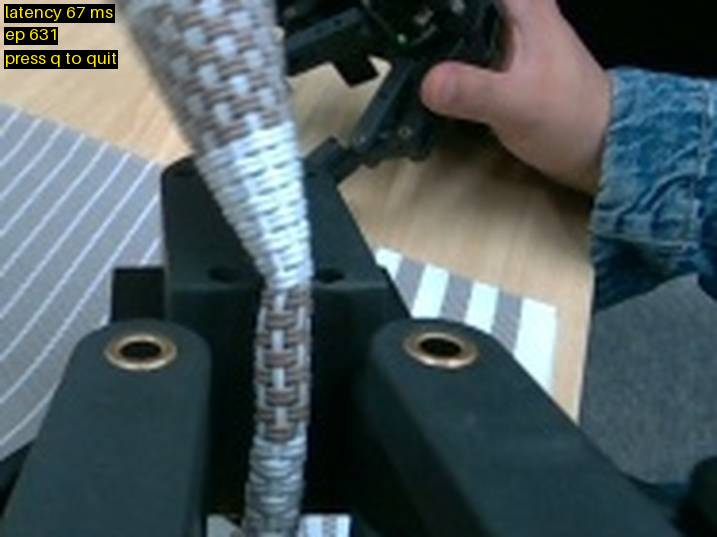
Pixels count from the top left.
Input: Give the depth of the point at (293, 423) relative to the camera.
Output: 86 mm
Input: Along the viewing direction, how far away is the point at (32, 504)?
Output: 57 mm
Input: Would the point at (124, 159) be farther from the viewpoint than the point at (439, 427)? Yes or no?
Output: yes
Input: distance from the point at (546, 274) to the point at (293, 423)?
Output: 361 mm
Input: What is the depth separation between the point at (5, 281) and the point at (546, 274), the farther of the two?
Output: 96 mm
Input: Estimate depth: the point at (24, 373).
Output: 307 mm
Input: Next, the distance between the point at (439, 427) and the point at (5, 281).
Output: 311 mm
